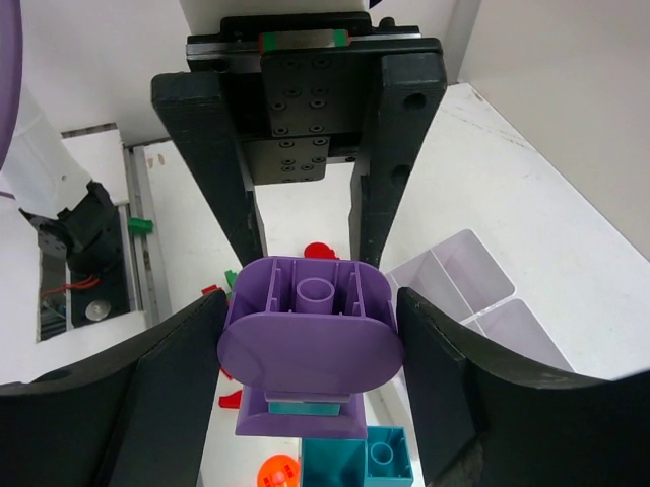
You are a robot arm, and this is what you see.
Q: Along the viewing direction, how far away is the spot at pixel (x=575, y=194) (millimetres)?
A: Roughly 695 millimetres.
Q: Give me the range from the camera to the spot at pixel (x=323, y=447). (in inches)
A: That's 8 inches.
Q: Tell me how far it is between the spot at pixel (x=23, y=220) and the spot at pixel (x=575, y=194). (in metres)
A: About 0.91 metres, straight-line.
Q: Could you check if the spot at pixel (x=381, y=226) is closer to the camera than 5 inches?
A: no
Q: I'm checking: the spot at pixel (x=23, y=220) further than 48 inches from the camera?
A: no
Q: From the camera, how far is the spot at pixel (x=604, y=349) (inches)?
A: Somewhere near 21 inches.
